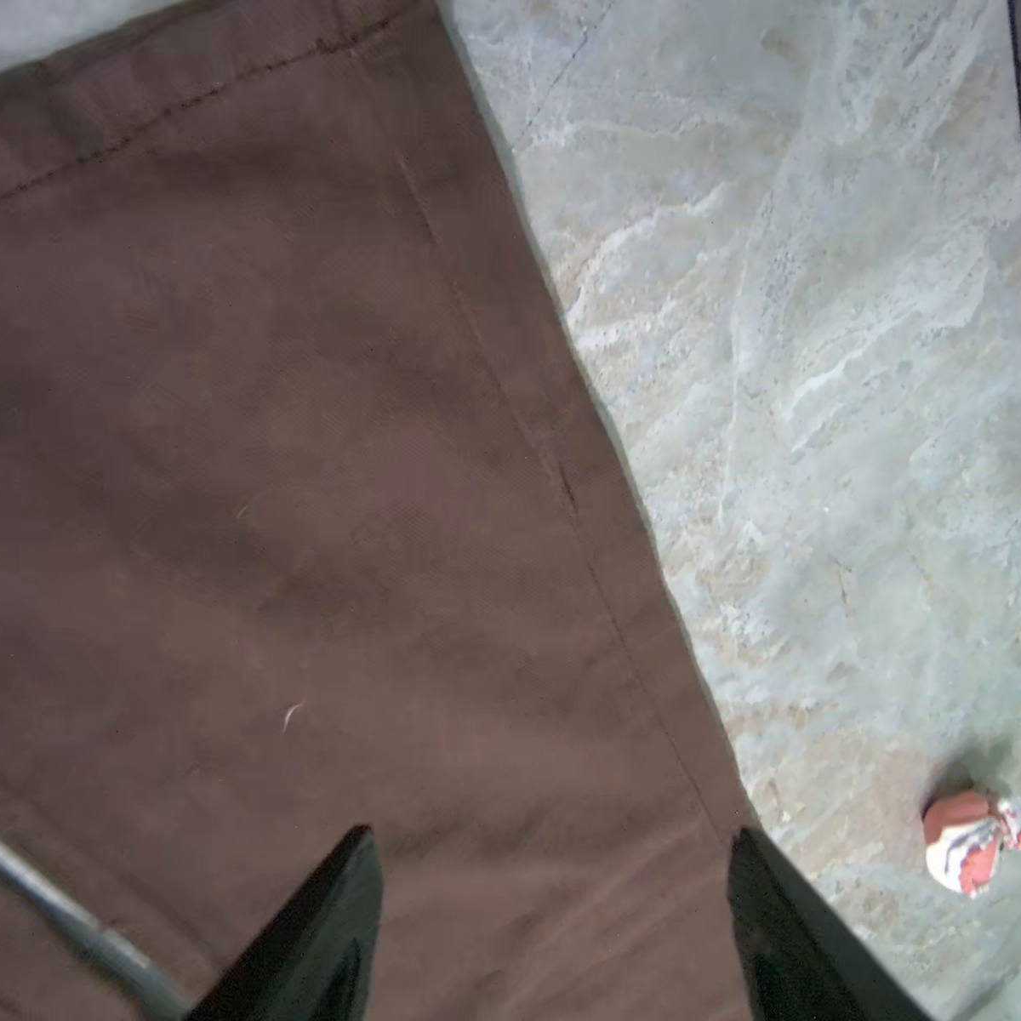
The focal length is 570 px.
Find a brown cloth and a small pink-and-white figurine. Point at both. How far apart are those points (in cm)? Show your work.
Brown cloth: at (183, 459), depth ≈ 15.9 cm
Small pink-and-white figurine: at (977, 824), depth ≈ 31.3 cm
Gap across the image ≈ 37.6 cm
Depth gap = 31.3 − 15.9 = 15.4 cm
Distance = √(gap across the image² + depth gap²) = √(37.6² + 15.4²) = 40.6 cm
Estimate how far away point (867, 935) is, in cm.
36.6
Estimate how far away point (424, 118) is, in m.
0.16
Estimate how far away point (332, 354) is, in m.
0.17
